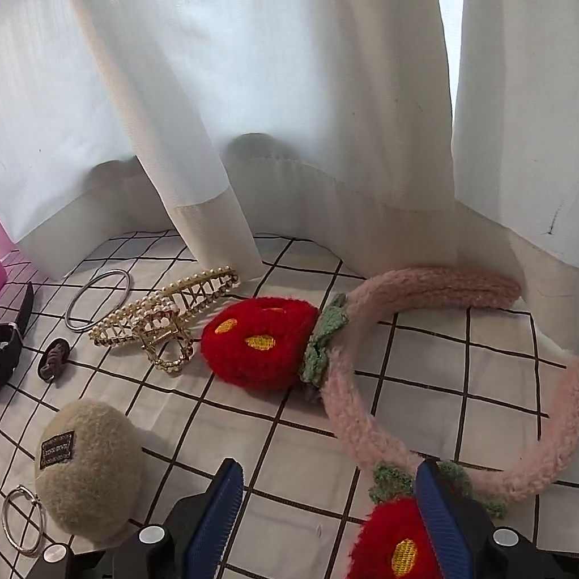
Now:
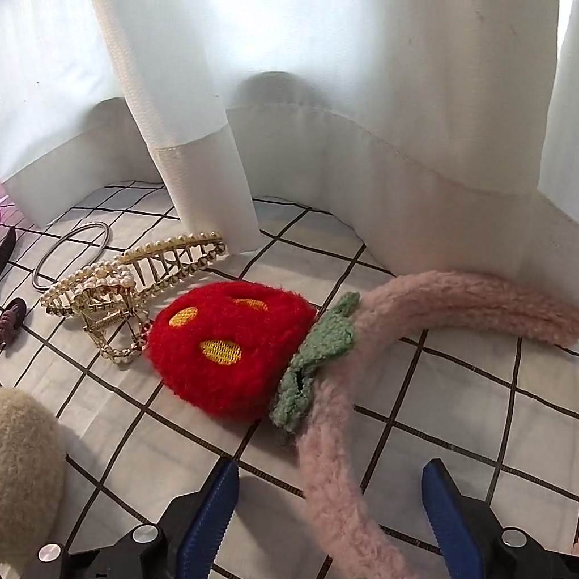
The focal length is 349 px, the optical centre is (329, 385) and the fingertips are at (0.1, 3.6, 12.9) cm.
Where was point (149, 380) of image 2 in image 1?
[199, 380]
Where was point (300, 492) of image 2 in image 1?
[327, 431]
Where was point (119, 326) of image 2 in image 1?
[164, 345]
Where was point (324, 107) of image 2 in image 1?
[295, 159]
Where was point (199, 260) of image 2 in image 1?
[219, 289]
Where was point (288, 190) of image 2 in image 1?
[275, 227]
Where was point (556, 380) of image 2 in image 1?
[501, 333]
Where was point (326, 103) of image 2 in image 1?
[297, 157]
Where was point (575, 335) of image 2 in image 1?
[510, 297]
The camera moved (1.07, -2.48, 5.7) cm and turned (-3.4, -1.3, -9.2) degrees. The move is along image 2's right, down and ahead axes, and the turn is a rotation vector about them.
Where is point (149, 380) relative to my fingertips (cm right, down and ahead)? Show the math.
In image 1: (199, 380)
Lens distortion: too large to triangulate
Depth ~ 14.1 cm
Right of the camera ~ -8.0 cm
Down from the camera ~ -0.2 cm
Offset = (right, down, depth) - fingertips = (-8.0, -0.2, 14.1) - (0.1, 3.6, 12.9) = (-8.1, -3.8, 1.2) cm
Between the fingers? no
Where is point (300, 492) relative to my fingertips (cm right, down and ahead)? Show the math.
In image 1: (327, 431)
Lens distortion: small
Corrected for the turn = (327, 431) rotated by (3.4, 1.3, 9.2) degrees = (329, 410)
Disparity in y = 410 - 492 = -82 px
Pixels from centre = 410 - 385 = 25 px
Depth = (focal length * move down - pixels from centre * move ahead) / disparity = (349 * (-2.48) - 25 * 5.7) / (-82) = (-865.52 - 142.5) / (-82) = -1008.02 / (-82) = 12.3 cm
Right of the camera ~ -1.1 cm
Down from the camera ~ 3.9 cm
Offset = (right, down, depth) - fingertips = (-1.1, 3.9, 12.3) - (0.1, 3.6, 12.9) = (-1.2, 0.3, -0.6) cm
Between the fingers? yes
